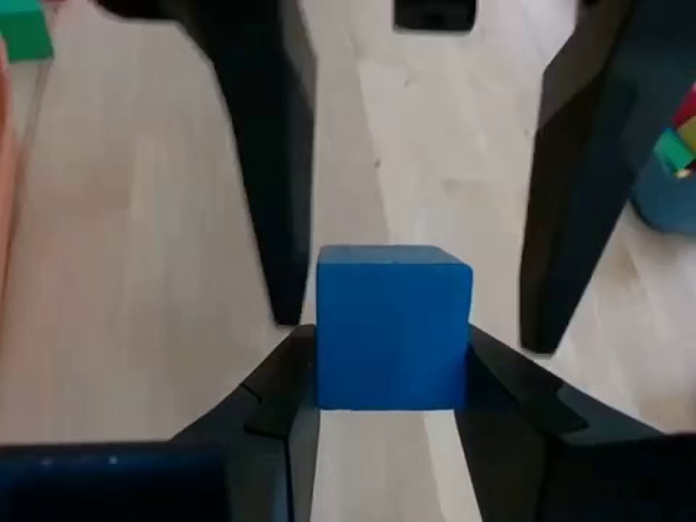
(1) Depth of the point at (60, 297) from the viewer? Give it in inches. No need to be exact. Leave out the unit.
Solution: 8
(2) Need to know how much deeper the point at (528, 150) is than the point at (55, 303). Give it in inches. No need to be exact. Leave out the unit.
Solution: 6
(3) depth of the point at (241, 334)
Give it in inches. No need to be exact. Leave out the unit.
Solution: 9
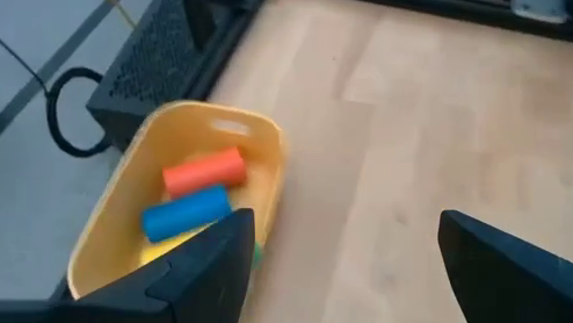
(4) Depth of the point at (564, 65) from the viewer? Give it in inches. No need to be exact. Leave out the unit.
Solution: 15
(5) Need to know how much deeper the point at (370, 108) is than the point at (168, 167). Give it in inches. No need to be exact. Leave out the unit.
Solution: 2
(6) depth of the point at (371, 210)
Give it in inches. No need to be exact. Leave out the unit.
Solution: 12
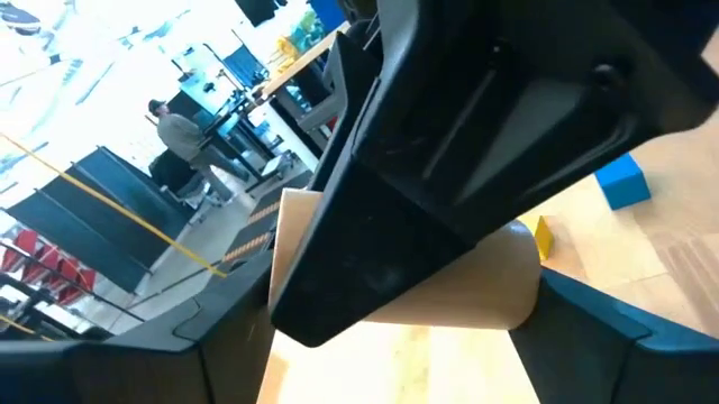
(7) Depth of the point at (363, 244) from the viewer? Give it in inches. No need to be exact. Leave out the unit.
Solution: 3
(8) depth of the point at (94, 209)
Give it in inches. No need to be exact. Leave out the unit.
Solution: 169
